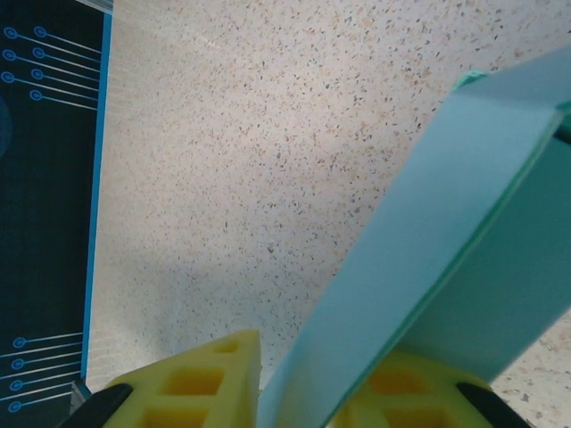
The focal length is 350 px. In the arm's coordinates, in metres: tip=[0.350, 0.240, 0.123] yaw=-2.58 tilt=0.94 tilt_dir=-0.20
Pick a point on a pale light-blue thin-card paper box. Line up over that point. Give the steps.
Pale light-blue thin-card paper box: at (437, 283)
Where the gripper would land: (454, 307)
Error right in the picture ≈ 0.049 m (measured parallel to the ground, though from here the point appears left of the landing spot)
Error up in the picture ≈ 0.020 m
Picture right, in the arm's axes = (cos(yaw), sin(yaw)) = (cos(-2.58), sin(-2.58)) = (-0.846, -0.533)
Picture up, in the arm's axes = (-sin(yaw), cos(yaw)) = (0.533, -0.846)
Move = error right × picture right + error up × picture up = 0.049 × (-0.846, -0.533) + 0.020 × (0.533, -0.846) = (-0.031, -0.043) m
New position = tip + move = (0.350, 0.240) + (-0.031, -0.043) = (0.319, 0.197) m
Distance to move = √((-0.031)² + (-0.043)²) = 0.053 m
Lined up to begin with (within 0.02 m)? 0.053 ≥ 0.02, so no
